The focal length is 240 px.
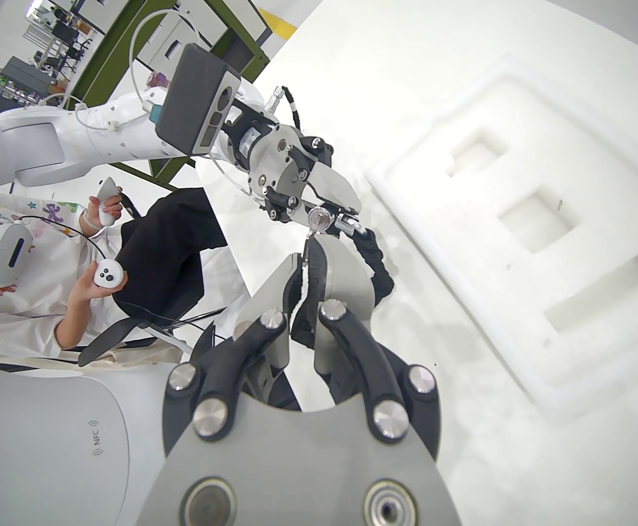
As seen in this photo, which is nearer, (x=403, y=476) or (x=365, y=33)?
(x=403, y=476)

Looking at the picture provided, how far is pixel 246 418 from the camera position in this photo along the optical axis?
59 millimetres

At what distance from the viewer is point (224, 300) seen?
4.181ft

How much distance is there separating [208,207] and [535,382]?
0.682 m

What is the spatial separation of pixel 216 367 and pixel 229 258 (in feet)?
4.320

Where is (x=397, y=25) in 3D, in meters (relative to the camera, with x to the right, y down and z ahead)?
(0.144, -0.370, 0.356)

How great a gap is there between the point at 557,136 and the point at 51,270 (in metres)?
1.013

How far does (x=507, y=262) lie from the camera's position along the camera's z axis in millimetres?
219

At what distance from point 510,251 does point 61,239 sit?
992mm

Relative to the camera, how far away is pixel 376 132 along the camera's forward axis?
13.71 inches

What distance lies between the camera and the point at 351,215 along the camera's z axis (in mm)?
225

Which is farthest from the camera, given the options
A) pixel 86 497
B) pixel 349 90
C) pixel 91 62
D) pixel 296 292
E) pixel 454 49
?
pixel 91 62

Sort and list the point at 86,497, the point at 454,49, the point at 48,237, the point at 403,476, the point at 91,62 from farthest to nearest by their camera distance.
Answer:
the point at 91,62 → the point at 48,237 → the point at 454,49 → the point at 86,497 → the point at 403,476

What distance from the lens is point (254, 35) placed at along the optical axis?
5.286 ft

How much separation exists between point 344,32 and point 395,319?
50.4cm

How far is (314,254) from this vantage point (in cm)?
11.6

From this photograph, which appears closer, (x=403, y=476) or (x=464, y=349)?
(x=403, y=476)

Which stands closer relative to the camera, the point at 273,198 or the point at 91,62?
the point at 273,198

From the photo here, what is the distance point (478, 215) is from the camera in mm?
238

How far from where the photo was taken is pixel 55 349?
0.613m

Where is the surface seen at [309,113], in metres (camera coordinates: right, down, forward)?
(0.001, -0.256, 0.424)

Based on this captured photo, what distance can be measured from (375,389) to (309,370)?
31.6cm

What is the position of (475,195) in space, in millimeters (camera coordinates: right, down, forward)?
(176, -63, 242)
